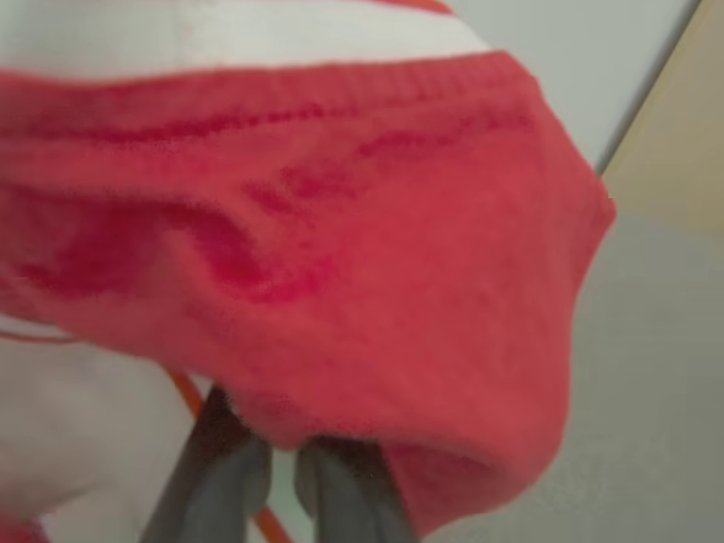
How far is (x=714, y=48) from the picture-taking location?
94.3 cm

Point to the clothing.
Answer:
(270, 235)

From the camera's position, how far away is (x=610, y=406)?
37.1 cm

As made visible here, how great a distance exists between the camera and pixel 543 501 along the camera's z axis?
0.935 ft

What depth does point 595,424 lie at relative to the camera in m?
0.351

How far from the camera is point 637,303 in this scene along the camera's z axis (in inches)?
20.26

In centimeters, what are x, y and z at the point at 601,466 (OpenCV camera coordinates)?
(12.3, 10.1, 32.1)

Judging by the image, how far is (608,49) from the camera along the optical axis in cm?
82.3

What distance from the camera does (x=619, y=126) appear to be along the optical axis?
950 mm

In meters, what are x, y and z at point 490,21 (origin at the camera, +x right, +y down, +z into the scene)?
(0.132, -0.262, 0.657)

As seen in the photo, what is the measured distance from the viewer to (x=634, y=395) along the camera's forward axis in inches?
15.28
